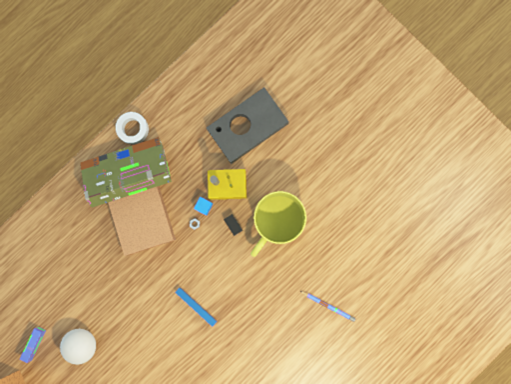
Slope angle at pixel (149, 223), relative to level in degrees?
0
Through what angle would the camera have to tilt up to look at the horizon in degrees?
85
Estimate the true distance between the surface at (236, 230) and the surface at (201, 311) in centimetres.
14.6
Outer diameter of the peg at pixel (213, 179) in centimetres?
1.2
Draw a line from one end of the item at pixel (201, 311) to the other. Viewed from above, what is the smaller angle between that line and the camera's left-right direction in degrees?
42
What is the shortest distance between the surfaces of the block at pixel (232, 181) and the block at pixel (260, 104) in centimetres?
1.4
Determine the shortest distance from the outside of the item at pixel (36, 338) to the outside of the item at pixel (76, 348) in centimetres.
3.9
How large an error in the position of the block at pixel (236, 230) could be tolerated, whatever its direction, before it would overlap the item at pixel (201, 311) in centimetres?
12.5
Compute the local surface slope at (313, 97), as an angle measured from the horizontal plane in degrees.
0
